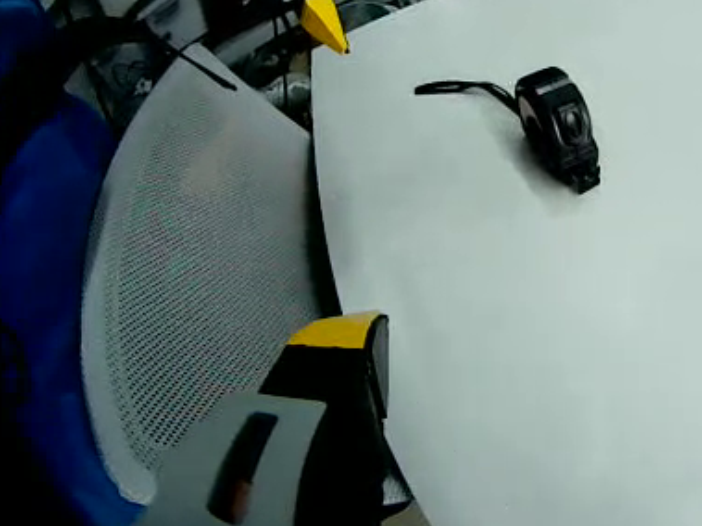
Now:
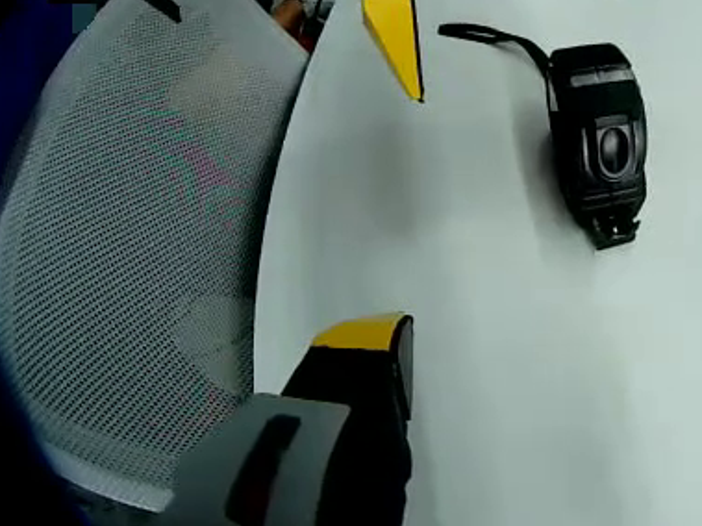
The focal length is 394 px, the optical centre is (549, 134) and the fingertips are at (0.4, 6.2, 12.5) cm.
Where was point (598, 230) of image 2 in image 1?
[576, 181]
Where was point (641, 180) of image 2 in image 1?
[594, 142]
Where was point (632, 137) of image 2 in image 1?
[581, 115]
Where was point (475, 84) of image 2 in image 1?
[458, 122]
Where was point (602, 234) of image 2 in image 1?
[579, 183]
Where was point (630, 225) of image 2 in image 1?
[594, 171]
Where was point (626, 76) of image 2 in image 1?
[568, 82]
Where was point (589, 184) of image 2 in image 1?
[564, 151]
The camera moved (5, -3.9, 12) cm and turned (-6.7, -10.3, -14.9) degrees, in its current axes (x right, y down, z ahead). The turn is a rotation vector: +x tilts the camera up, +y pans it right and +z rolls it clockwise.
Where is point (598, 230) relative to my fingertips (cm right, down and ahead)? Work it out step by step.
Same point in image 1: (576, 181)
Lens distortion: small
Corrected for the turn = (576, 181) rotated by (6.7, 10.3, 14.9) degrees = (640, 150)
Parallax in y = 150 − 230 = -80 px
Pixels from centre = 150 − 134 = 16 px
Depth = (focal length × move down − pixels from centre × move ahead) ÷ parallax = (394 × (-3.9) − 16 × 12) ÷ (-80) = (-1536.6 − 192) ÷ (-80) = -1728.6 ÷ (-80) = 21.6 cm
Right of the camera = (x − centre x) × depth ÷ focal length = (598 − 549) × 21.6 ÷ 394 = 2.7 cm
Down from the camera = (y − centre y) × depth ÷ focal length = (230 − 134) × 21.6 ÷ 394 = 5.3 cm
Offset = (right, down, depth) − fingertips = (2.7, 5.3, 21.6) − (0.4, 6.2, 12.5) = (2.3, -0.9, 9.1) cm
Between the fingers? no
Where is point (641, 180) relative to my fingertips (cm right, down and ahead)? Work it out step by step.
Same point in image 1: (594, 142)
Lens distortion: small
Corrected for the turn = (594, 142) rotated by (6.7, 10.3, 14.9) degrees = (670, 117)
Parallax in y = 117 − 180 = -63 px
Pixels from centre = 117 − 134 = -17 px
Depth = (focal length × move down − pixels from centre × move ahead) ÷ parallax = (394 × (-3.9) − (-17) × 12) ÷ (-63) = (-1536.6 − (-204)) ÷ (-63) = -1332.6 ÷ (-63) = 21.2 cm
Right of the camera = (x − centre x) × depth ÷ focal length = (641 − 549) × 21.2 ÷ 394 = 5.0 cm
Down from the camera = (y − centre y) × depth ÷ focal length = (180 − 134) × 21.2 ÷ 394 = 2.5 cm
Offset = (right, down, depth) − fingertips = (5.0, 2.5, 21.2) − (0.4, 6.2, 12.5) = (4.6, -3.7, 8.7) cm
Between the fingers? no
